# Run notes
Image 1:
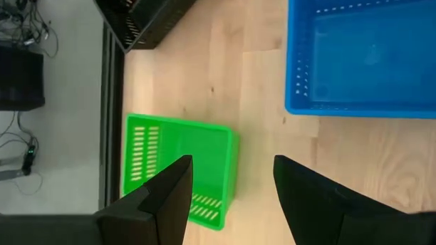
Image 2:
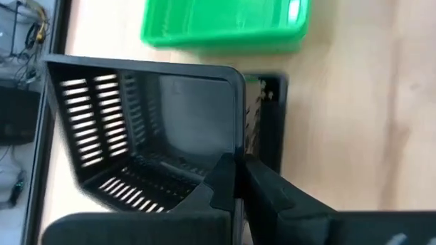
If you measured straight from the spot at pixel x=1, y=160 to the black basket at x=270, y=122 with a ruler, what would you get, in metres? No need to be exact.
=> 2.87 m.
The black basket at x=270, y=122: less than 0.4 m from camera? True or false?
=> True.
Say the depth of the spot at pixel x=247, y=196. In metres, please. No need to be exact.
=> 0.09 m.
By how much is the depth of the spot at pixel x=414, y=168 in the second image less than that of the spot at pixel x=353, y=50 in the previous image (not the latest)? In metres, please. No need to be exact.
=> 0.06 m.
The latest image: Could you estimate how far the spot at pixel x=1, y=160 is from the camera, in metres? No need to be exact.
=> 2.15 m.
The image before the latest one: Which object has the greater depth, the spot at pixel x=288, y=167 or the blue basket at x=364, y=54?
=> The blue basket at x=364, y=54.
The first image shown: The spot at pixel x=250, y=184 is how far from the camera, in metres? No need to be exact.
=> 0.30 m.
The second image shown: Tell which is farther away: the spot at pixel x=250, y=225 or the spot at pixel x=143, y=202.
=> The spot at pixel x=143, y=202.
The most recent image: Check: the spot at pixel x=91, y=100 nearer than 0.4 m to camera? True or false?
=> True.
